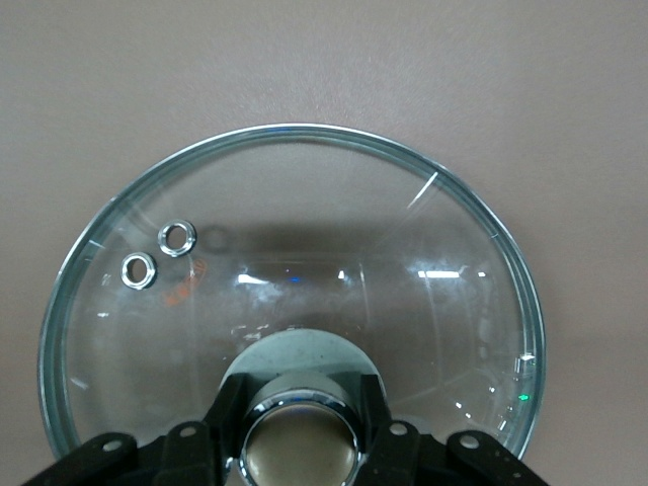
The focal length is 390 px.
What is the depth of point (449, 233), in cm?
18.8
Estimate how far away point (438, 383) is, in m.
0.199
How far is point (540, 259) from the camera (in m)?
0.196
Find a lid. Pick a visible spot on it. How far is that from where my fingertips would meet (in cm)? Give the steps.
Where the fingertips would meet: at (302, 395), depth ≈ 16.4 cm
Lid: at (264, 232), depth ≈ 18.5 cm
Ahead = object depth − fingertip depth = 18.5 − 16.4 = 2.1 cm
Right of the fingertips ≈ -1.9 cm
Down from the fingertips ≈ -6.9 cm
Straight-line distance = √(ahead² + right² + down²) = √(2.1² + (-1.9)² + (-6.9)²) = 7.5 cm
